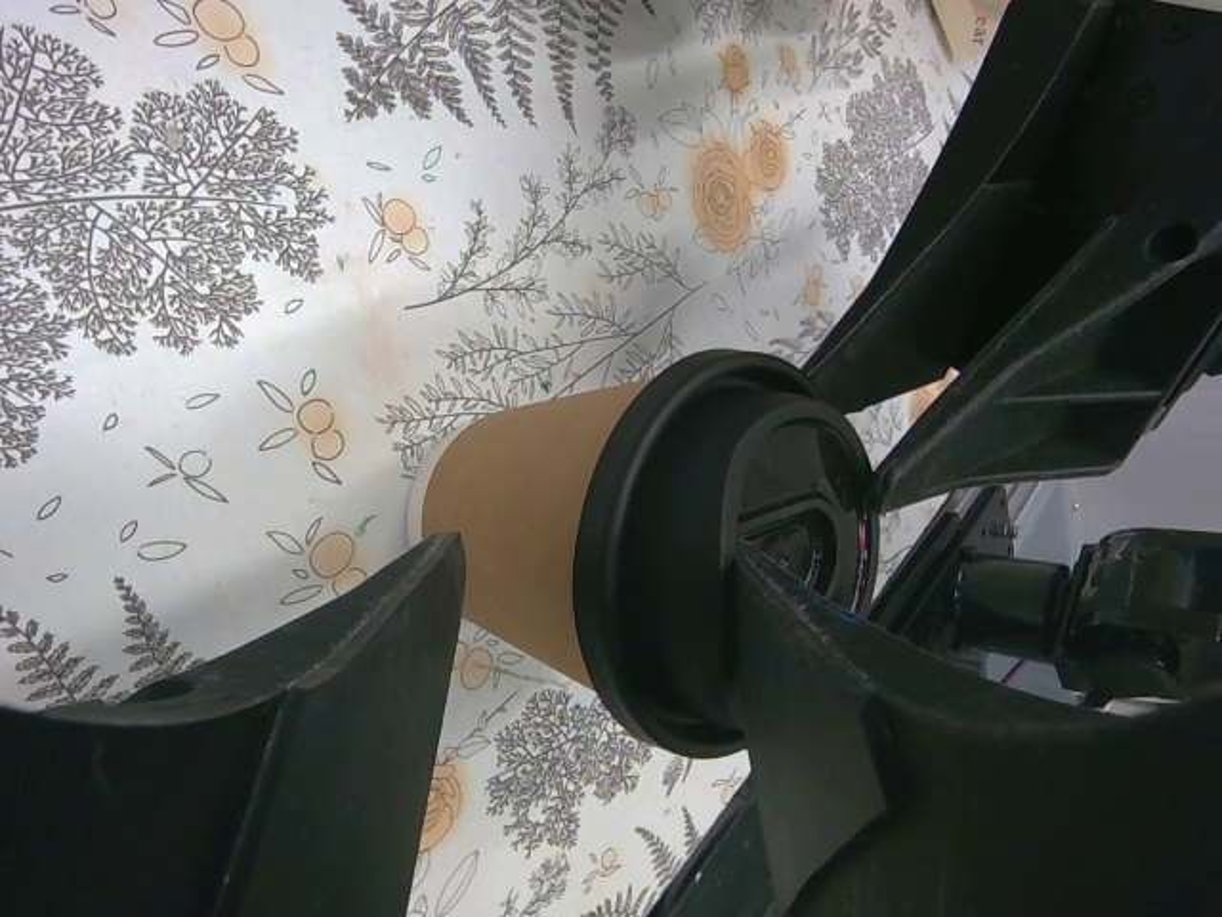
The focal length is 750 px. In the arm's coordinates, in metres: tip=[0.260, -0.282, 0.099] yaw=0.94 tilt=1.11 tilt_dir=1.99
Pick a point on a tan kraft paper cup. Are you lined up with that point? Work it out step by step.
Tan kraft paper cup: at (506, 482)
Going straight down, the gripper lands at: (589, 556)
Offset right in the picture: about 0.002 m
Offset up in the picture: about 0.014 m
Picture right, in the arm's axes = (cos(yaw), sin(yaw)) = (cos(0.94), sin(0.94)) = (0.590, 0.808)
Picture up, in the arm's axes = (-sin(yaw), cos(yaw)) = (-0.808, 0.590)
Move = offset right * picture right + offset up * picture up = 0.002 * (0.590, 0.808) + 0.014 * (-0.808, 0.590) = (-0.010, 0.010) m
Goal = tip + move = (0.260, -0.282) + (-0.010, 0.010) = (0.250, -0.272) m
Distance to move = sqrt((-0.010)^2 + 0.010^2) = 0.014 m
Lined up (within 0.02 m)? 0.014 < 0.02, so yes
